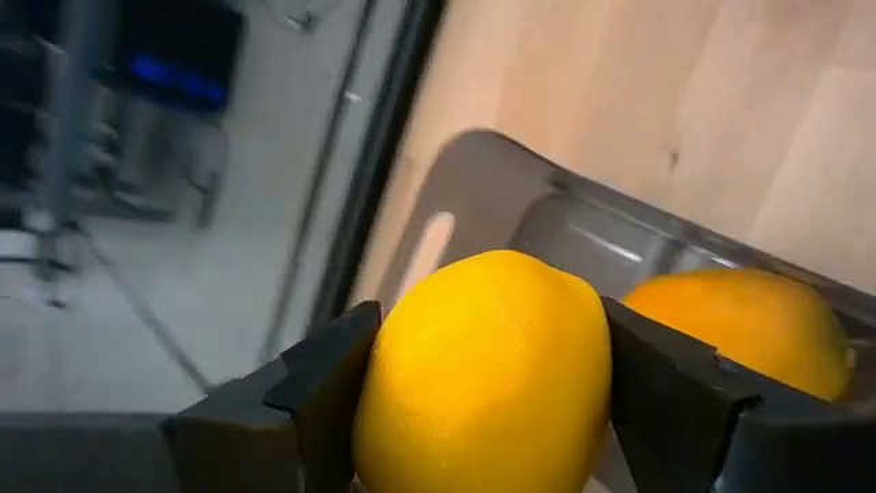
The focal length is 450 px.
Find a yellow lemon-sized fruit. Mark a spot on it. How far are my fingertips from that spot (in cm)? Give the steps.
Where the fingertips would meet: at (482, 329), depth ~ 11.0 cm
Yellow lemon-sized fruit: at (478, 370), depth ~ 7.7 cm
Ahead = object depth - fingertip depth = 7.7 - 11.0 = -3.3 cm
Right of the fingertips ~ -0.4 cm
Down from the fingertips ~ 0.1 cm
Distance = sqrt(ahead**2 + right**2 + down**2) = sqrt((-3.3)**2 + (-0.4)**2 + 0.1**2) = 3.3 cm
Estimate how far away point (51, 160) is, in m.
2.012
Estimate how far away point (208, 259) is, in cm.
212.8
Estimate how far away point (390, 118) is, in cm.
29.6
